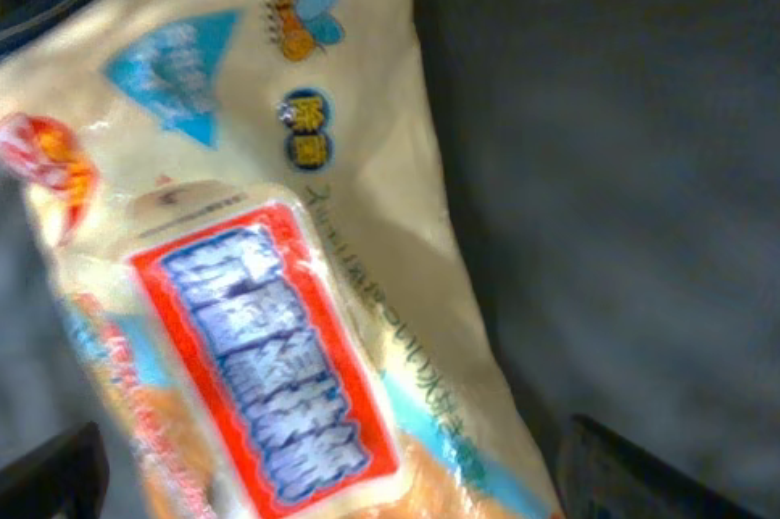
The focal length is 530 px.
distance gripper fingertips→the snack bag located at (203, 123)? (Unit: cm)
around 7.1 cm
